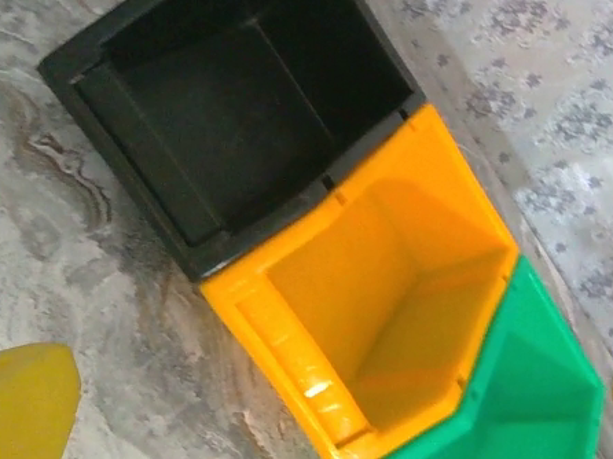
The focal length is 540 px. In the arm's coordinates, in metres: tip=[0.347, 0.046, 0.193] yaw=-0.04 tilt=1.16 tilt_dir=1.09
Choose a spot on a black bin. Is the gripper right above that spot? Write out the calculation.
Black bin: pixel (231, 91)
Where the gripper would land: (20, 434)
Error right in the image ≈ 0.067 m
Error up in the image ≈ 0.200 m
Image right, in the arm's axes = (cos(yaw), sin(yaw)) = (cos(-0.04), sin(-0.04)) = (0.999, -0.040)
Image up, in the arm's axes = (-sin(yaw), cos(yaw)) = (0.040, 0.999)
Move = error right · image right + error up · image up = 0.067 · (0.999, -0.040) + 0.200 · (0.040, 0.999) = (0.075, 0.197) m
New position = tip + move = (0.347, 0.046) + (0.075, 0.197) = (0.422, 0.243) m
Length of the move = √(0.075² + 0.197²) = 0.211 m
Lined up (within 0.02 m)? 0.211 ≥ 0.02, so no
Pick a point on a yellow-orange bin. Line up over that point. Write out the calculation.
Yellow-orange bin: pixel (363, 308)
Where the gripper would land: (20, 434)
Error right in the image ≈ 0.183 m
Error up in the image ≈ 0.084 m
Image right, in the arm's axes = (cos(yaw), sin(yaw)) = (cos(-0.04), sin(-0.04)) = (0.999, -0.040)
Image up, in the arm's axes = (-sin(yaw), cos(yaw)) = (0.040, 0.999)
Move = error right · image right + error up · image up = 0.183 · (0.999, -0.040) + 0.084 · (0.040, 0.999) = (0.186, 0.077) m
New position = tip + move = (0.347, 0.046) + (0.186, 0.077) = (0.533, 0.123) m
Length of the move = √(0.186² + 0.077²) = 0.201 m
Lined up to begin with (within 0.02 m)? 0.201 ≥ 0.02, so no
